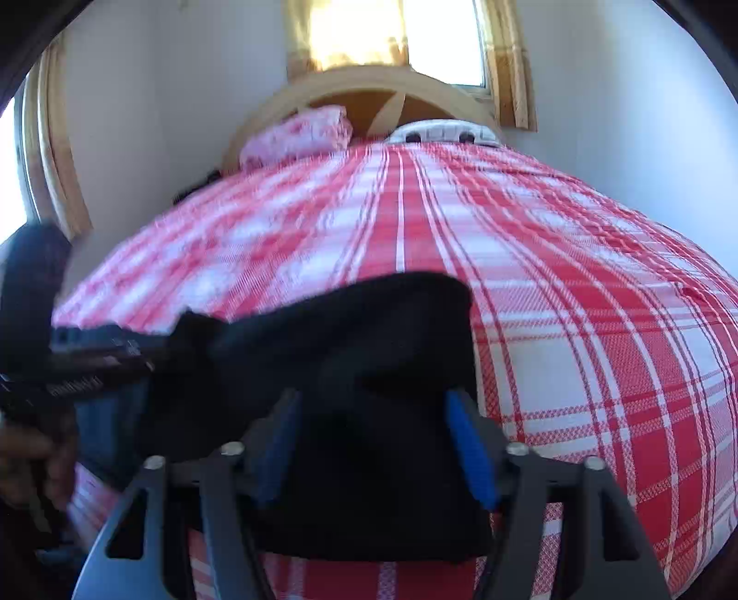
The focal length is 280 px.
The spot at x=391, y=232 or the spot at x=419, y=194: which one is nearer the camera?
Going with the spot at x=391, y=232.

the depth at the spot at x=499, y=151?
About 101.4 centimetres from the camera.

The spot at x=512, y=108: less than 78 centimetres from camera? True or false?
false

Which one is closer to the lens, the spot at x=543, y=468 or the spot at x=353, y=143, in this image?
the spot at x=543, y=468

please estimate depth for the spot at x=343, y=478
Its depth is about 10.4 centimetres.

